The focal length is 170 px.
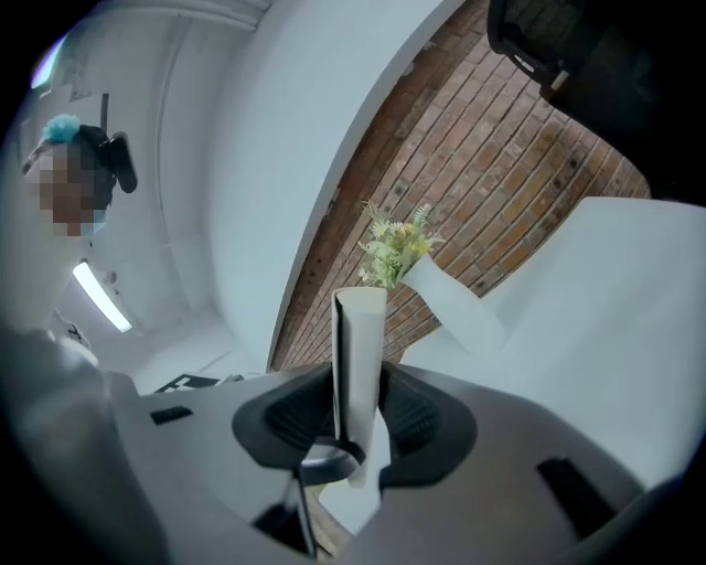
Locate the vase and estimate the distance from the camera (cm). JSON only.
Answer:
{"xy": [452, 292], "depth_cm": 28.3}

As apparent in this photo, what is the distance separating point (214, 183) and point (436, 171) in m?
1.729

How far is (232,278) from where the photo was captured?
1.542m

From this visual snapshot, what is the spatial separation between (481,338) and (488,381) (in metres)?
0.081

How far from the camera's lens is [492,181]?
40.4 cm

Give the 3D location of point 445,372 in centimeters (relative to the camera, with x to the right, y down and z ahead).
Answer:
(21.9, 22.6, 34.8)

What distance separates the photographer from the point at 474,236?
50.2cm

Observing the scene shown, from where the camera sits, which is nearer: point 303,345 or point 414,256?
point 414,256

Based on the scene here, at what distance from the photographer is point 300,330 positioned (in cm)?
139.1

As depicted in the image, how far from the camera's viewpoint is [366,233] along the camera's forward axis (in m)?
0.728

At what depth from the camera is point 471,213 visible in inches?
18.96

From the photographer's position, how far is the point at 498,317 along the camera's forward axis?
0.319 m

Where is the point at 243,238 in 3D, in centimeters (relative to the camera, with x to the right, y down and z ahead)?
(-84.2, -31.0, 109.3)

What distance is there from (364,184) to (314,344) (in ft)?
4.118

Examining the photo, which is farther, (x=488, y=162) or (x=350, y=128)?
(x=350, y=128)

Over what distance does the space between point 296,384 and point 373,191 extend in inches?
27.98

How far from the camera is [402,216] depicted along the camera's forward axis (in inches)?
24.39
